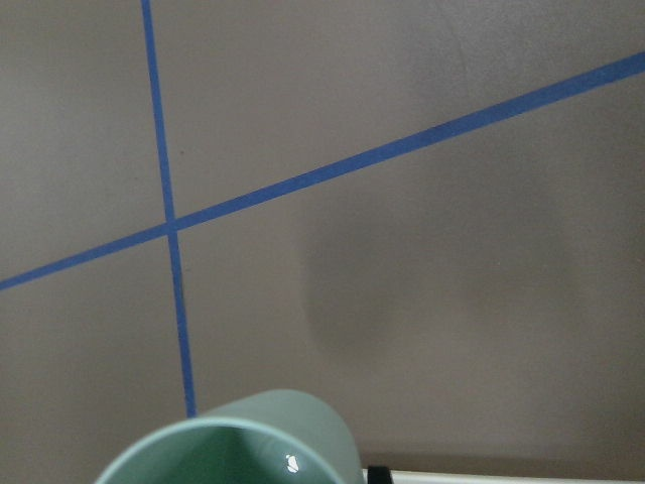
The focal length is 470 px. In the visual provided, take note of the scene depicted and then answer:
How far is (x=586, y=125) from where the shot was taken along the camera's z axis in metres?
0.246

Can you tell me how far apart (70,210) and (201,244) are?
0.162 meters

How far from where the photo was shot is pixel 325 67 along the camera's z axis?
0.320 meters

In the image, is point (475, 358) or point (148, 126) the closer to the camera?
point (475, 358)

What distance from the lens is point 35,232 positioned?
453mm

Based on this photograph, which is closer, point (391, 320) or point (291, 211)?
point (391, 320)

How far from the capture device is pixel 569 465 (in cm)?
23.9

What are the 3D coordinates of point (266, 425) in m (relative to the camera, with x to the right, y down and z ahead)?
(-0.019, 0.062, 0.157)

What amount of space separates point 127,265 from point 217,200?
10.7 centimetres

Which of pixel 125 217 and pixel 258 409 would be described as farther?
pixel 125 217

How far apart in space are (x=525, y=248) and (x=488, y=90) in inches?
3.70

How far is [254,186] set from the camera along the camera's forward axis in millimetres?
340

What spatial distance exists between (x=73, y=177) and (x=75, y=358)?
0.542 feet

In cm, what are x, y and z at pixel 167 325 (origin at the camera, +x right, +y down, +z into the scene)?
(-12.3, 6.7, 36.8)

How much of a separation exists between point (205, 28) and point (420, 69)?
0.187 m

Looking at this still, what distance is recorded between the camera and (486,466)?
0.257m

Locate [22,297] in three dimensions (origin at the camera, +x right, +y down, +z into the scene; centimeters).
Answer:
(-29.5, 5.7, 45.5)

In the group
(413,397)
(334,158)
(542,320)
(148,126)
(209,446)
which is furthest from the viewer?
(148,126)

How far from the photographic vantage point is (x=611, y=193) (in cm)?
23.9

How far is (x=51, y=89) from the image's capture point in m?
0.458

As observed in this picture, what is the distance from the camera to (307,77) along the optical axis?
325 millimetres

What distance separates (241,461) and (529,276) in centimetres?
17.6

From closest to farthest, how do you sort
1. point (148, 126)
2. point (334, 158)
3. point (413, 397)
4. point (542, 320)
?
point (542, 320) → point (413, 397) → point (334, 158) → point (148, 126)
